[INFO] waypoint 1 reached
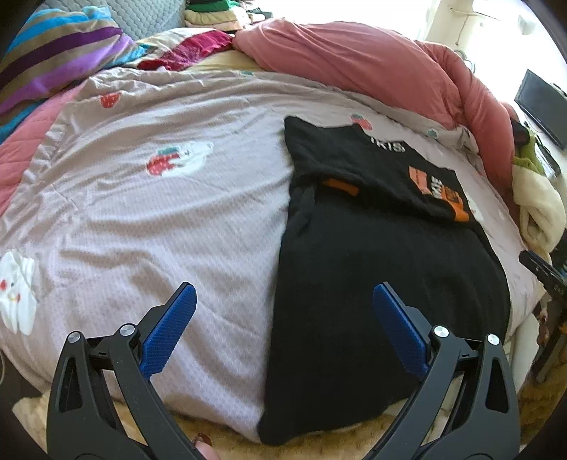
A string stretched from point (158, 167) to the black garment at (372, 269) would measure 285 mm.
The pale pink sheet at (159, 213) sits 196 mm from the camera.
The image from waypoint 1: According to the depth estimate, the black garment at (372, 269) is 193 mm from the camera.
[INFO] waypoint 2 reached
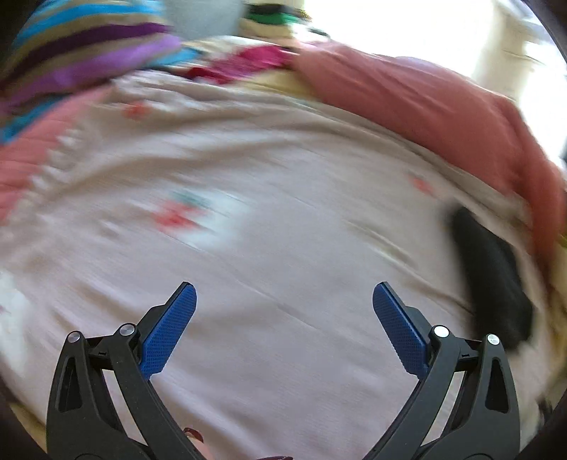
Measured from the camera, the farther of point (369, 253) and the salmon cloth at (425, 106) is the salmon cloth at (425, 106).
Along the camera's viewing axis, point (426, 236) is 284 mm out.
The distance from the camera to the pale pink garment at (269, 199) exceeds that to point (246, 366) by 128 mm.
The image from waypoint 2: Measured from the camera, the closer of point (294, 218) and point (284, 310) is point (284, 310).
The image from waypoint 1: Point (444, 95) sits 469 mm from the camera.
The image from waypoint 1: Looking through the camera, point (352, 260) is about 194 mm away.
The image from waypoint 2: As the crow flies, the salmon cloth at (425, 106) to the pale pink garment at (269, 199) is 453 mm.
